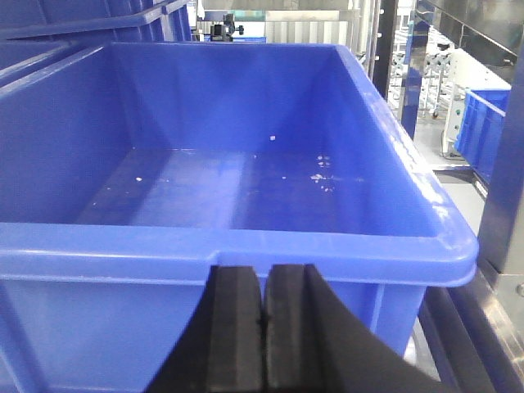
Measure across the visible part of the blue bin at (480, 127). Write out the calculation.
True span ~ 19.9 cm
Edge pixels: (472, 166), (489, 90)
Apparent span = sqrt((489 - 472)**2 + (166 - 90)**2) = 78 px
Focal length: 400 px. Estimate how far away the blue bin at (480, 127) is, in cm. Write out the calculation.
Distance from the camera = focal length * true span / apparent span = 400 * 19.9 / 78 = 102.1 cm
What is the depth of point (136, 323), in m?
0.21
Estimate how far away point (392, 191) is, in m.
0.27
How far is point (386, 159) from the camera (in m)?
0.28
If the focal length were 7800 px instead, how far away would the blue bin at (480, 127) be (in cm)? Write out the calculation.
Distance from the camera = focal length * true span / apparent span = 7800 * 19.9 / 78 = 1990.0 cm
